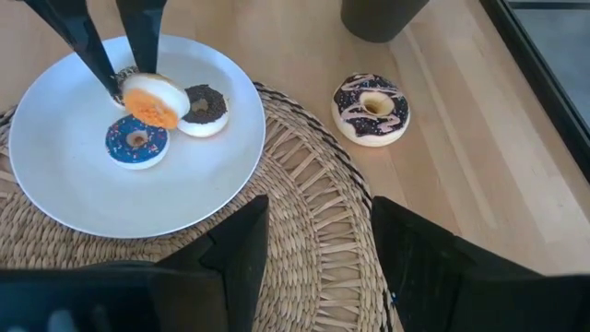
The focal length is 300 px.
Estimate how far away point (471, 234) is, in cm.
29.6
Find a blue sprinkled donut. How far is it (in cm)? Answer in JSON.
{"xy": [138, 143], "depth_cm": 24.4}
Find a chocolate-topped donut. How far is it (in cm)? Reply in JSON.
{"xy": [370, 102], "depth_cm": 30.9}
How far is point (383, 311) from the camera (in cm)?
24.7
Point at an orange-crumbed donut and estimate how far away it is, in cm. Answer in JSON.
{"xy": [146, 106], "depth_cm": 21.5}
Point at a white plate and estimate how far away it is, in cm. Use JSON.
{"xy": [113, 202], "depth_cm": 23.9}
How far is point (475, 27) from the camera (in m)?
0.43
